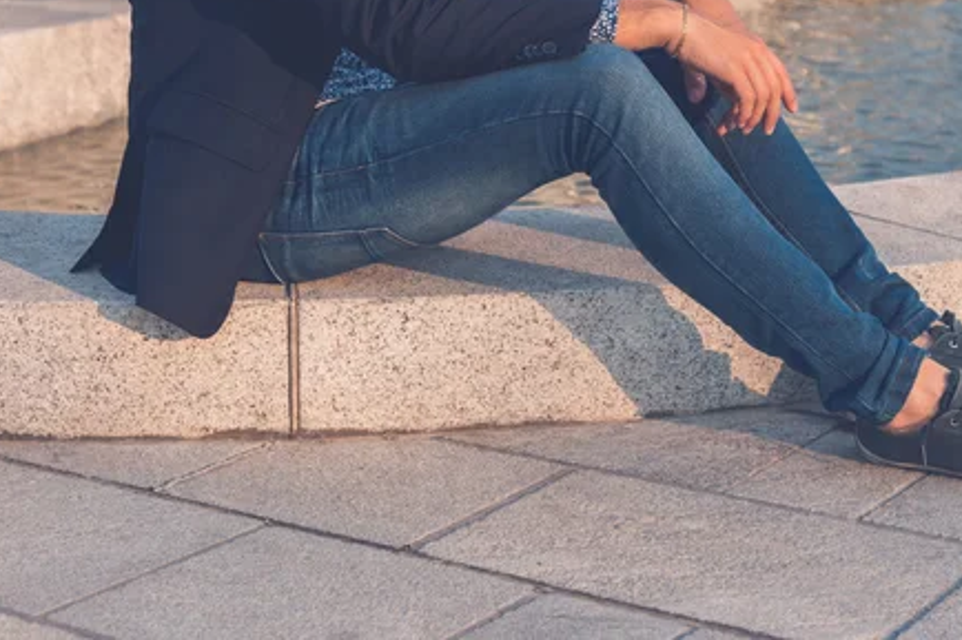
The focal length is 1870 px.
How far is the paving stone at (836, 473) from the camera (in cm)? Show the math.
Endpoints: (734, 492), (917, 475)
True span ≈ 36.5 cm
Span in the image = sqrt((917 - 734)^2 + (492 - 475)^2) = 184 px
Depth = focal length * true span / span in the image = 1870 * 36.5 / 184 = 371.0 cm
